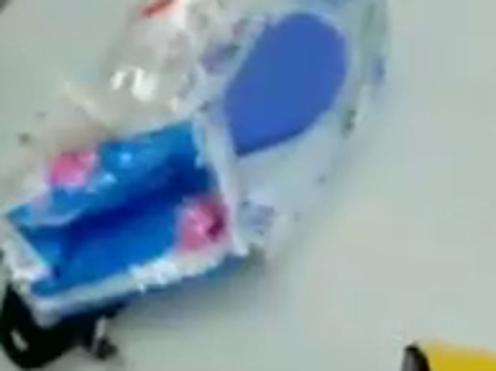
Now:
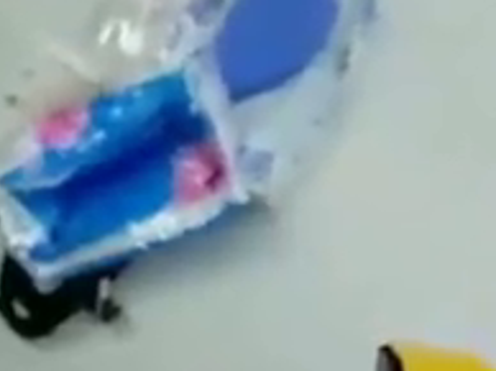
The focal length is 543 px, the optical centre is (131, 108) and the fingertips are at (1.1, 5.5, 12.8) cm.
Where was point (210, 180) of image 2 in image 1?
[212, 230]
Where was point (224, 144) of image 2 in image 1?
[227, 197]
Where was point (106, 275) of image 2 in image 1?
[103, 314]
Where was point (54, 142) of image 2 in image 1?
[63, 181]
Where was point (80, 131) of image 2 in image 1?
[89, 173]
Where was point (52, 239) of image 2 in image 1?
[54, 275]
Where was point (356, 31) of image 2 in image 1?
[364, 92]
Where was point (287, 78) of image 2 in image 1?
[292, 135]
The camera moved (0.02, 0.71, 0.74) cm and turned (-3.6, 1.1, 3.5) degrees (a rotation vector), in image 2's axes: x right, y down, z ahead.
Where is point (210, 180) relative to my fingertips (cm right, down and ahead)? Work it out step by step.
In image 1: (212, 230)
Lens distortion: too large to triangulate
Depth ≈ 24.6 cm
Right of the camera = (x − centre x) × depth ÷ focal length = (210 − 131) × 24.6 ÷ 543 = 3.6 cm
Down from the camera = (y − centre y) × depth ÷ focal length = (180 − 108) × 24.6 ÷ 543 = 3.3 cm
From the fingertips = (right, down, depth) − fingertips = (3.6, 3.3, 24.6) − (1.1, 5.5, 12.8) = (2.5, -2.2, 11.8) cm
Is that point where the fingertips would close? no
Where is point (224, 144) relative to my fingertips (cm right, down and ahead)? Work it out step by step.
In image 1: (227, 197)
Lens distortion: too large to triangulate
Depth ≈ 24.1 cm
Right of the camera = (x − centre x) × depth ÷ focal length = (224 − 131) × 24.1 ÷ 543 = 4.1 cm
Down from the camera = (y − centre y) × depth ÷ focal length = (144 − 108) × 24.1 ÷ 543 = 1.6 cm
From the fingertips = (right, down, depth) − fingertips = (4.1, 1.6, 24.1) − (1.1, 5.5, 12.8) = (3.0, -3.9, 11.3) cm
Is that point where the fingertips would close? no
